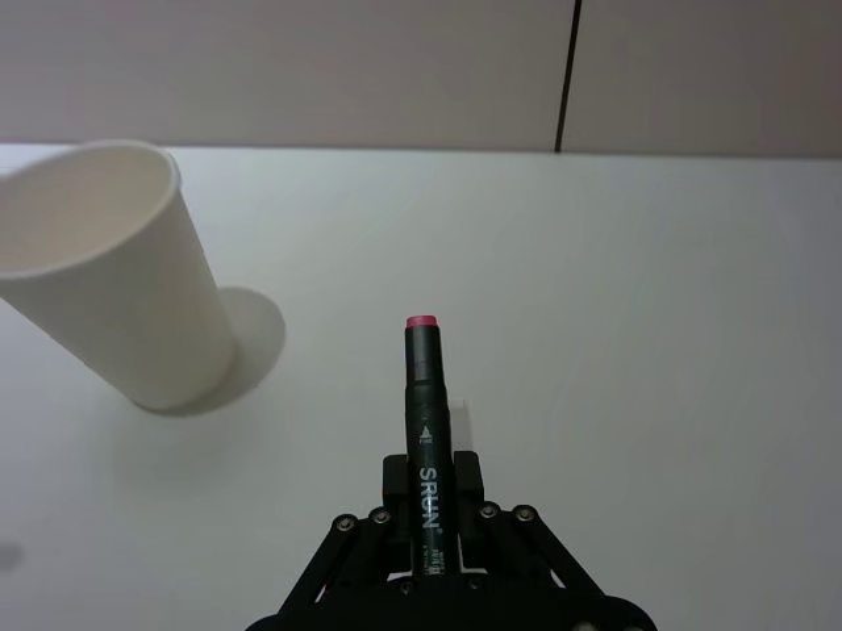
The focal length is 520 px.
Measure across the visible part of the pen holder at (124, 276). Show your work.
True span: about 12.7 cm
Edges: (62, 154), (150, 409)
Apparent span = sqrt((150 - 62)^2 + (409 - 154)^2) = 270 px
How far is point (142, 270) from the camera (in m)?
0.202
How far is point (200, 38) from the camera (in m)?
0.372
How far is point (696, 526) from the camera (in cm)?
21.4
